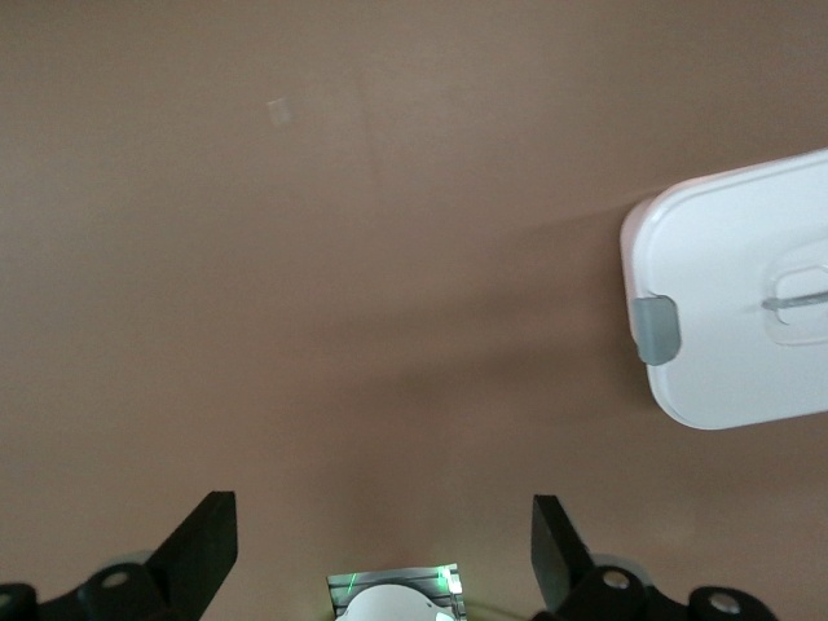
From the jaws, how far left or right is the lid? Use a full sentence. The lateral offset of the lid from the gripper fingertips is 28.3cm right.
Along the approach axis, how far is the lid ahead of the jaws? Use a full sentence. The forward offset of the lid from the gripper's fingertips along the gripper's pointing direction is 28.6cm.
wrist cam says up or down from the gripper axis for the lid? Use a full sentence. From the wrist cam's viewpoint, getting the tool on the lid means going up.
